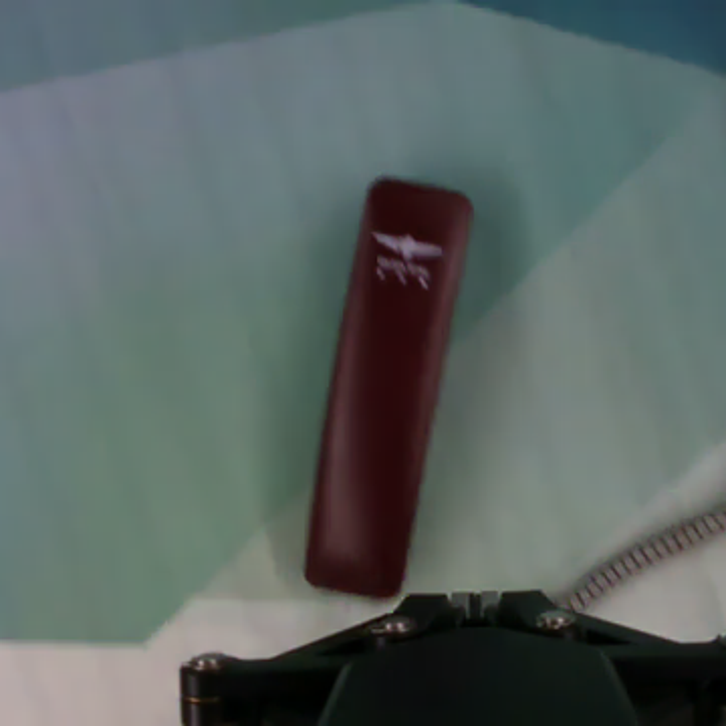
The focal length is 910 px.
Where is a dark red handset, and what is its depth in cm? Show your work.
Position in the image: (414, 234)
Endpoints: (346, 592), (422, 186)
Size in pixels = √((422 − 346)² + (592 − 186)²) = 413 px
Actual size ≈ 18.7 cm
Distance = focal length × actual size ÷ size in pixels = 910 × 18.7 ÷ 413 = 41.2 cm
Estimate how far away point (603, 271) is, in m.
0.433
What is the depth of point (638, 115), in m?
0.425
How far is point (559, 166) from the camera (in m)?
0.429
